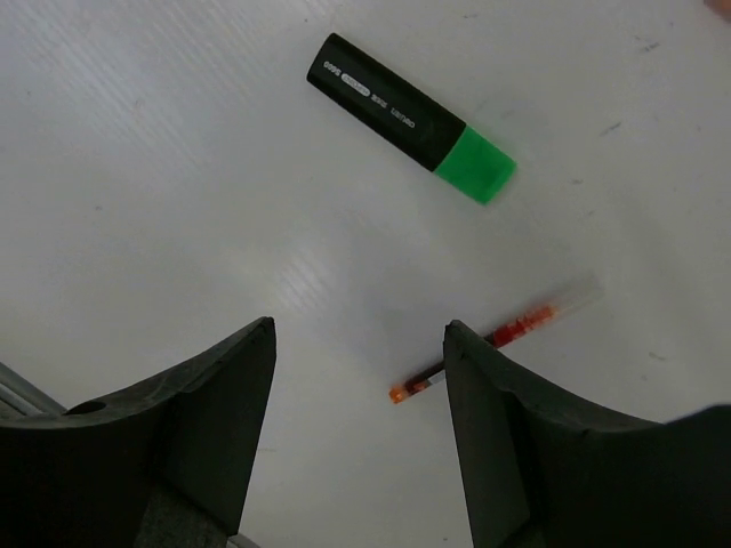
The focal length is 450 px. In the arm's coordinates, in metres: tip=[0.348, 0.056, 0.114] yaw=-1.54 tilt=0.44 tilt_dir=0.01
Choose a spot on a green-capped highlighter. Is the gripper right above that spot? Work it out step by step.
Green-capped highlighter: pixel (377, 96)
Where the gripper would land: (364, 226)
Error right in the image ≈ 0.007 m
Error up in the image ≈ 0.067 m
Image right, in the arm's axes = (cos(yaw), sin(yaw)) = (cos(-1.54), sin(-1.54)) = (0.031, -1.000)
Image up, in the arm's axes = (-sin(yaw), cos(yaw)) = (1.000, 0.031)
Move = error right × image right + error up × image up = 0.007 × (0.031, -1.000) + 0.067 × (1.000, 0.031) = (0.067, -0.005) m
Target = tip + move = (0.348, 0.056) + (0.067, -0.005) = (0.415, 0.051) m
Distance to move = √(0.067² + (-0.005)²) = 0.067 m
Lined up (within 0.02 m)? 0.067 ≥ 0.02, so no
